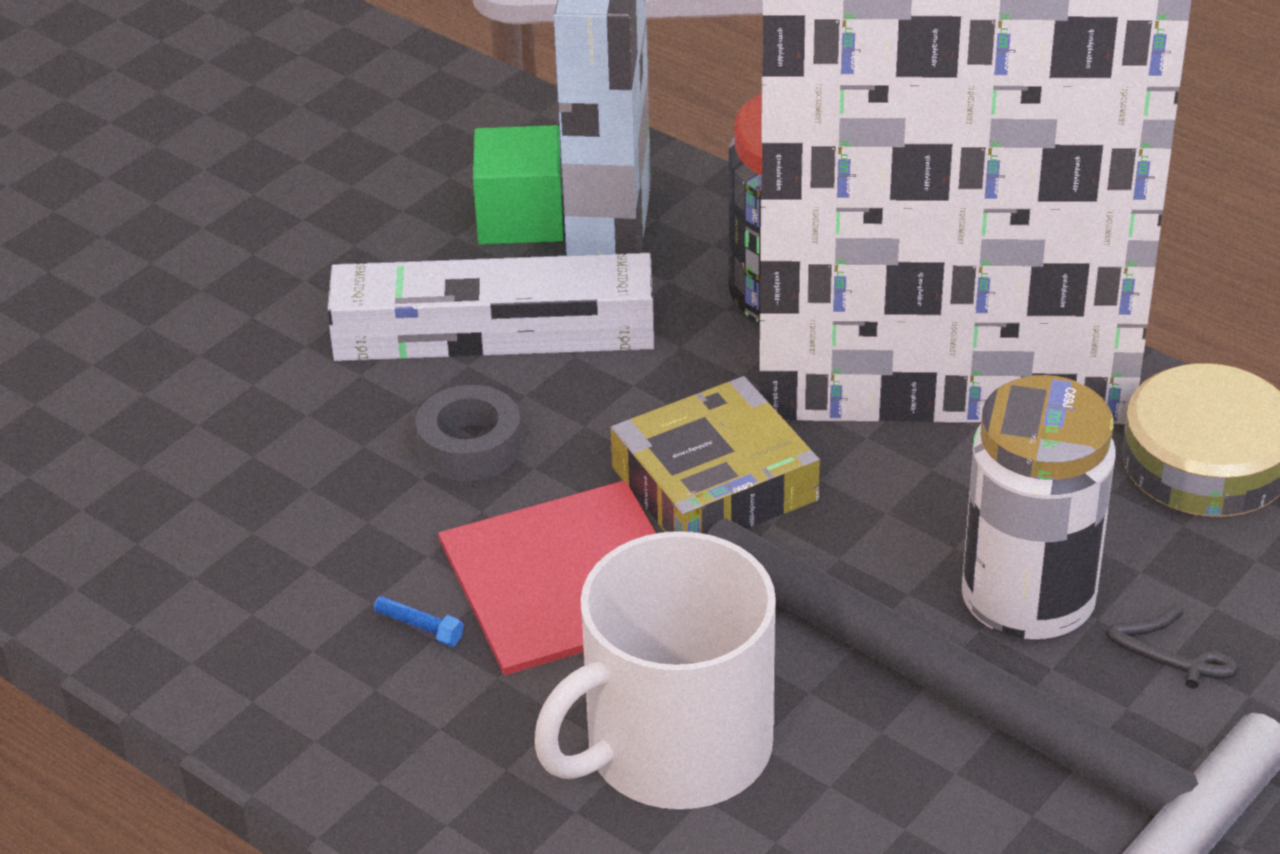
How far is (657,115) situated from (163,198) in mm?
1579

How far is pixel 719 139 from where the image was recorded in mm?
3018

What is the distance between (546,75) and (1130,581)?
6.407 ft

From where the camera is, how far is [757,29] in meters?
3.19

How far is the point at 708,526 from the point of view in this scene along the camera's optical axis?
4.221 ft

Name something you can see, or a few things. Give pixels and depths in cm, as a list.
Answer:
- tile (540,570): 127.7 cm
- bolt (422,620): 124.9 cm

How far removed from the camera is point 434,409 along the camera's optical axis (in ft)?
4.42

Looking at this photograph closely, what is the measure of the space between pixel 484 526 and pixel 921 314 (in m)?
0.24

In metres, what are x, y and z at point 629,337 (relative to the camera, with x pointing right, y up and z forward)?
(-0.006, 0.048, 1.403)

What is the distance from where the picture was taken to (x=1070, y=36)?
1.20 metres

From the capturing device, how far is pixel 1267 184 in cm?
292.7

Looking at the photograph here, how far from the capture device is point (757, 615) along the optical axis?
46.11 inches

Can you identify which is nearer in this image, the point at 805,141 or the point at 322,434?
the point at 805,141

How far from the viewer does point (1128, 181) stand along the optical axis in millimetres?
1252

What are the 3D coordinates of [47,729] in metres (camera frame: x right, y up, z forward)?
(-0.535, -0.273, 2.355)

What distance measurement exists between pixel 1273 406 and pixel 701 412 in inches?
11.31

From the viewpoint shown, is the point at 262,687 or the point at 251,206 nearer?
the point at 262,687
